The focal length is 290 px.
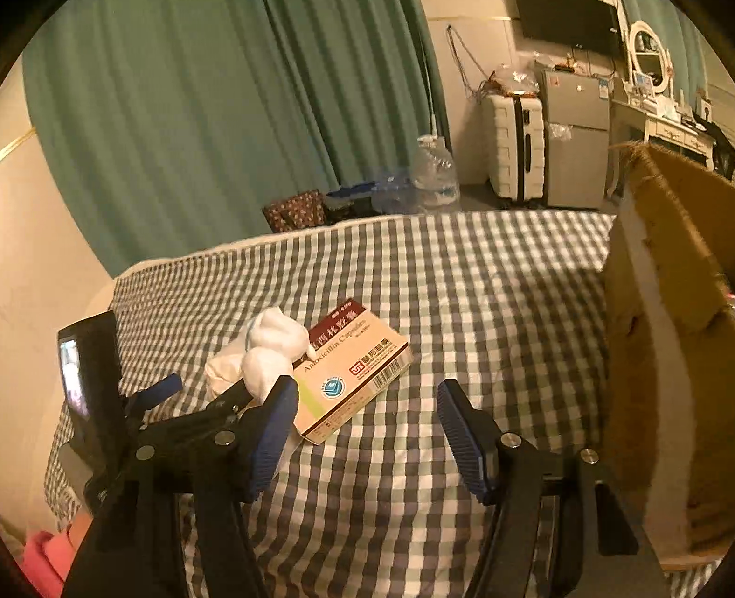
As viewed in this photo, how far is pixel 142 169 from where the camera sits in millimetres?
666

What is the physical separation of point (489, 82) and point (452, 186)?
69.3 cm

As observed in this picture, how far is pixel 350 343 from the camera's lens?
209 millimetres

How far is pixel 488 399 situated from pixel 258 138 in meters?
1.55

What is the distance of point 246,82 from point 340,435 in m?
1.63

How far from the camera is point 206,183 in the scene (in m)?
0.96

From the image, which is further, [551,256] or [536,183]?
[536,183]

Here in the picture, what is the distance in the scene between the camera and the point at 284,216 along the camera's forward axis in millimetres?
1478

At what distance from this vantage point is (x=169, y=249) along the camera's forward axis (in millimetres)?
823

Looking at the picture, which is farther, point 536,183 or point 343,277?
point 536,183

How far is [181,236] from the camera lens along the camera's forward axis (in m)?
0.87

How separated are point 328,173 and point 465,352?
1.91 meters

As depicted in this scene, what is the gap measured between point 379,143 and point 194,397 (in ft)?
6.06

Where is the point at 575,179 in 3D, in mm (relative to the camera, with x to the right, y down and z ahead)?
(1093, -637, 1136)

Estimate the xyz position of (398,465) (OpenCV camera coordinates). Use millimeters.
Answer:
(22, 113, 173)

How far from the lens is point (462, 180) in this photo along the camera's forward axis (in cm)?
167.8

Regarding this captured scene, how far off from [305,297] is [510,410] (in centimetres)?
23.0

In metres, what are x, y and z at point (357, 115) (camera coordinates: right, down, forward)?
(-0.062, -1.176, 1.584)

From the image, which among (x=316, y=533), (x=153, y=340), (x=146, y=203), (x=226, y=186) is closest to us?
(x=316, y=533)

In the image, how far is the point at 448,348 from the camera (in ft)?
0.73

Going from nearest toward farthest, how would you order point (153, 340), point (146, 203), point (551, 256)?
point (551, 256) < point (153, 340) < point (146, 203)

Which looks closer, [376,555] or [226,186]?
[376,555]

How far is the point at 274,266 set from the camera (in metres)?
0.37
